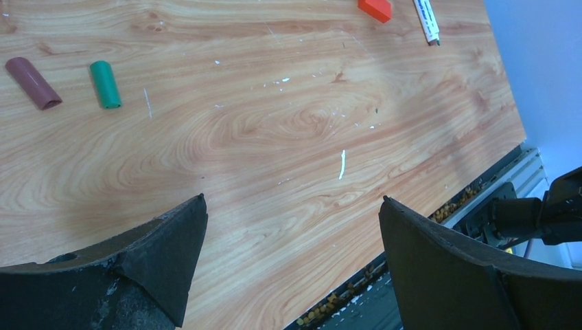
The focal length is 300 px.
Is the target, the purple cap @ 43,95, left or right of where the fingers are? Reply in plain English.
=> With the gripper as reference, the purple cap @ 43,95 sits to the left.
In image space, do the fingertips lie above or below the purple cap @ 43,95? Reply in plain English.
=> In the frame, the fingertips are below the purple cap @ 43,95.
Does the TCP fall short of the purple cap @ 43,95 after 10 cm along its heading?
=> no
